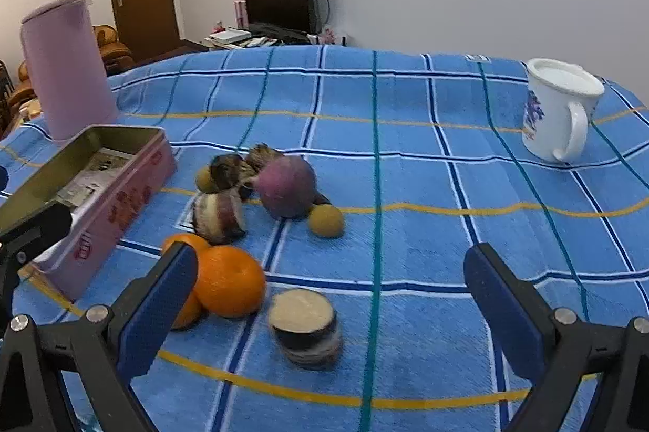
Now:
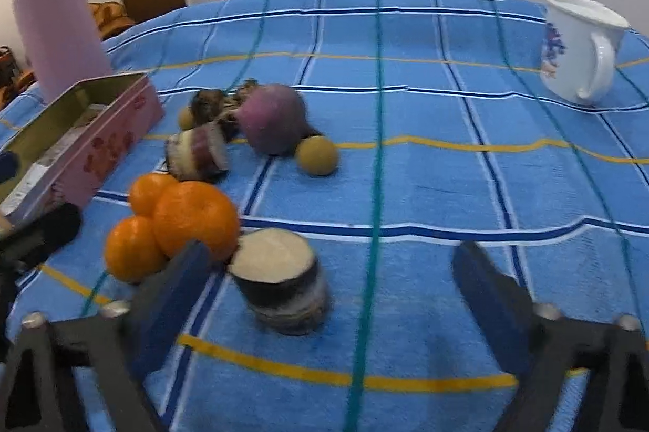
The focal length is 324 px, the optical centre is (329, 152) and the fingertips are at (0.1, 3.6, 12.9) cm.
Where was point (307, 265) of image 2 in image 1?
[330, 318]
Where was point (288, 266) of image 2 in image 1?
[316, 319]
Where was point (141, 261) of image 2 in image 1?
[183, 314]
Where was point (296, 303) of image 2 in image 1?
[321, 346]
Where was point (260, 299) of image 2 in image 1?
[293, 344]
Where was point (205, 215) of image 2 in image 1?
[240, 276]
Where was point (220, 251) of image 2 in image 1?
[251, 305]
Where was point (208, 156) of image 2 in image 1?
[232, 221]
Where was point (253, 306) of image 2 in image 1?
[284, 348]
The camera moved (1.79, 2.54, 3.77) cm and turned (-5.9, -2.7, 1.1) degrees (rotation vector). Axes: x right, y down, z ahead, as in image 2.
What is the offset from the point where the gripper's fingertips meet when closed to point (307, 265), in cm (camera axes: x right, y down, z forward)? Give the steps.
Same point in image 1: (330, 318)
Lens distortion: noticeable, but triangulation still works here
Without the rotation = (330, 318) rotated by (5.9, 2.7, -1.1) degrees = (348, 278)
Parallax in x = 348 - 307 = 41 px
Pixels from centre = 348 - 329 = 19 px
Depth = (focal length * move right - pixels from centre * move ahead) / parallax = (324 * 1.79 - 19 * 3.77) / 41 = (579.96 - 71.63) / 41 = 508.33 / 41 = 12.4 cm
Right of the camera ~ -0.9 cm
Down from the camera ~ 4.5 cm
Offset = (right, down, depth) - fingertips = (-0.9, 4.5, 12.4) - (0.1, 3.6, 12.9) = (-1.0, 0.9, -0.5) cm
Between the fingers? yes
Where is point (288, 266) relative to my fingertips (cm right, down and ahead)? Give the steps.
Same point in image 1: (316, 319)
Lens distortion: noticeable, but triangulation still works here
Without the rotation = (316, 319) rotated by (5.9, 2.7, -1.1) degrees = (334, 279)
Parallax in x = 334 - 288 = 46 px
Pixels from centre = 334 - 329 = 5 px
Depth = (focal length * move right - pixels from centre * move ahead) / parallax = (324 * 1.79 - 5 * 3.77) / 46 = (579.96 - 18.85) / 46 = 561.11 / 46 = 12.2 cm
Right of the camera ~ -1.6 cm
Down from the camera ~ 4.5 cm
Offset = (right, down, depth) - fingertips = (-1.6, 4.5, 12.2) - (0.1, 3.6, 12.9) = (-1.7, 0.9, -0.7) cm
Between the fingers? yes
